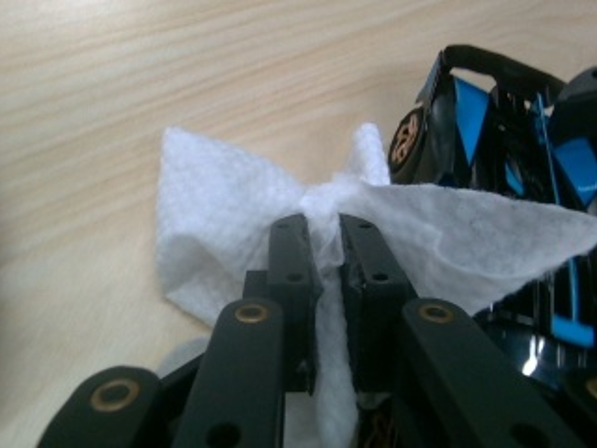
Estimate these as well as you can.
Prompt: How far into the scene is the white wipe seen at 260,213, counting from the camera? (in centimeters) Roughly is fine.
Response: 10

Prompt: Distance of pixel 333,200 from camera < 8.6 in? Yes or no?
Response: yes

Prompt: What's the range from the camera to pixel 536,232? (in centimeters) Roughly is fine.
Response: 8

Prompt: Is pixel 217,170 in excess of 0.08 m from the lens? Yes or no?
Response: yes

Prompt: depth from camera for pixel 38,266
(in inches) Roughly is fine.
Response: 4

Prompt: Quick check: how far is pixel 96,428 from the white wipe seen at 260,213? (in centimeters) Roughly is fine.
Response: 6

